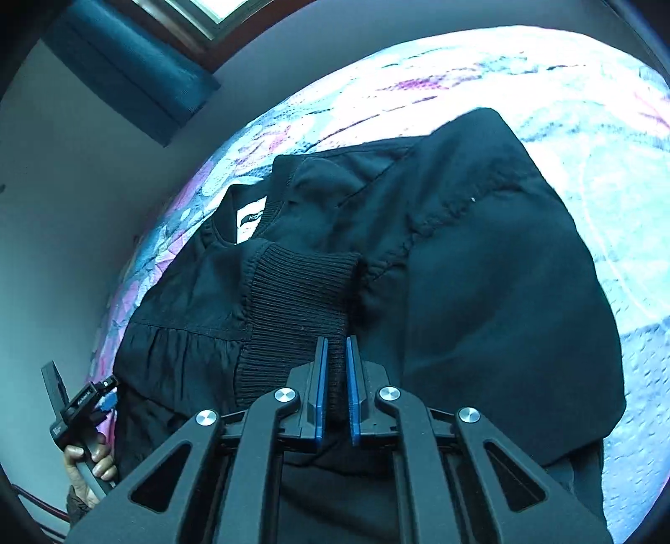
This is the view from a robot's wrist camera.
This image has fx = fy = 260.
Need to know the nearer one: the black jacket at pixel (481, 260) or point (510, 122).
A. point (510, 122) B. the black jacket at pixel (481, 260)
B. the black jacket at pixel (481, 260)

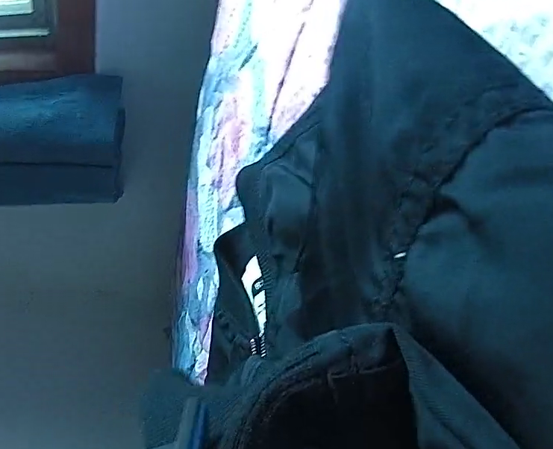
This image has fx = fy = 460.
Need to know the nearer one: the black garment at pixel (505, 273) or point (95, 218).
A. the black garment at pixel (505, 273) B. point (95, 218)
A. the black garment at pixel (505, 273)

